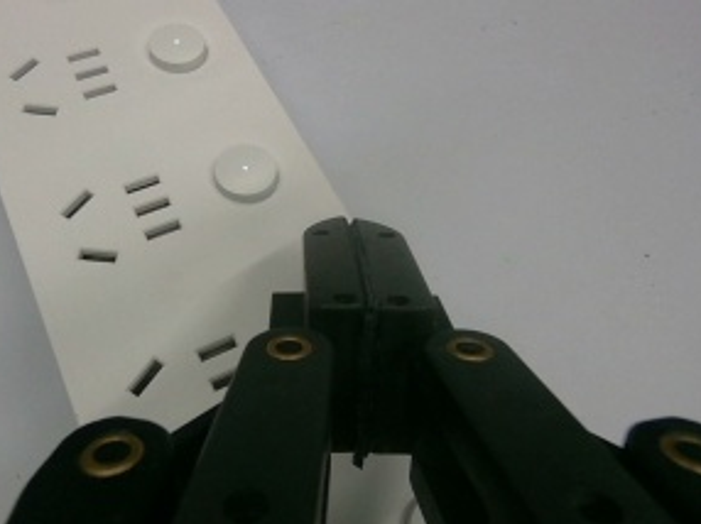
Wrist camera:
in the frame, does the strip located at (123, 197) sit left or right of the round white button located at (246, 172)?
Left
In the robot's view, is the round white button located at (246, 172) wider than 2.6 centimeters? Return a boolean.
False
